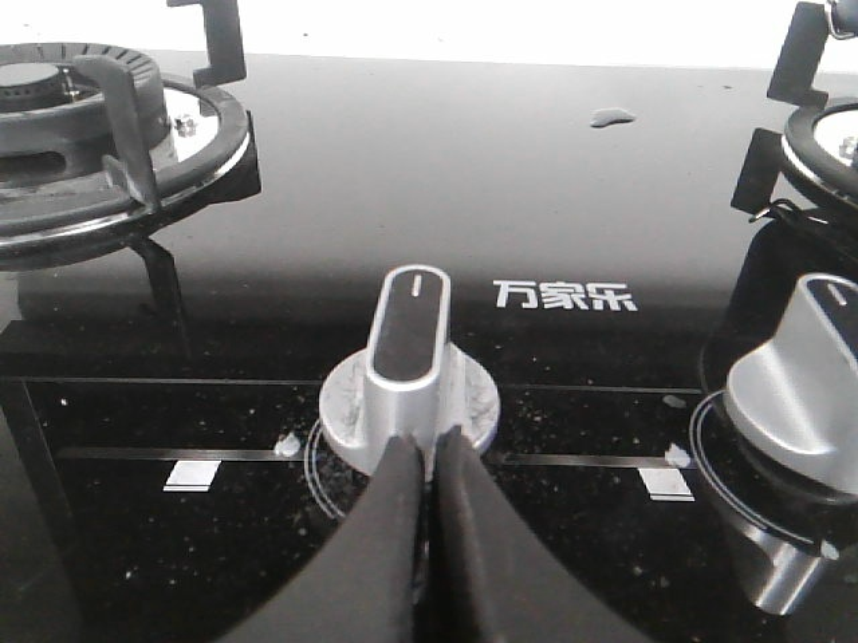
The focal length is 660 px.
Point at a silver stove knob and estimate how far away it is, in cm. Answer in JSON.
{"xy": [409, 385], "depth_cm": 12.3}
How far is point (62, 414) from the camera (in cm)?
17.5
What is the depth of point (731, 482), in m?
0.158
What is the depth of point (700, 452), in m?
0.167
